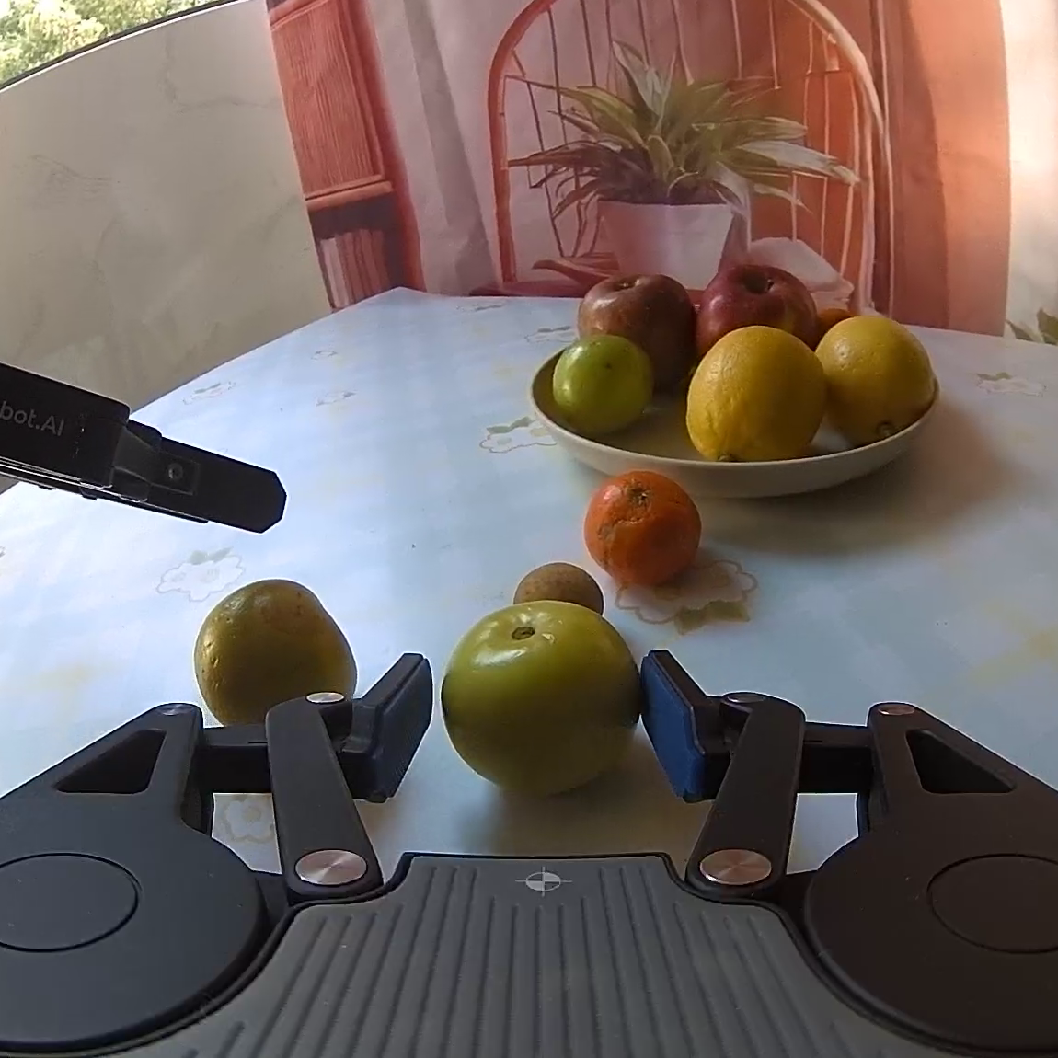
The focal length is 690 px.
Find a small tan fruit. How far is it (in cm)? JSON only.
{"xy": [554, 582], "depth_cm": 20.2}
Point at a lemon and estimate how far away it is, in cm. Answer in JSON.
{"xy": [758, 396], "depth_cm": 24.0}
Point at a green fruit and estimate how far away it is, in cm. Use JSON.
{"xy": [268, 644], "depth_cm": 16.7}
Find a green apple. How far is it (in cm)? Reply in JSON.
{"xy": [538, 695], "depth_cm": 12.5}
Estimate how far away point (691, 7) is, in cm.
47.6
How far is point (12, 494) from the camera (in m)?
0.405
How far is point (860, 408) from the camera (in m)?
0.250
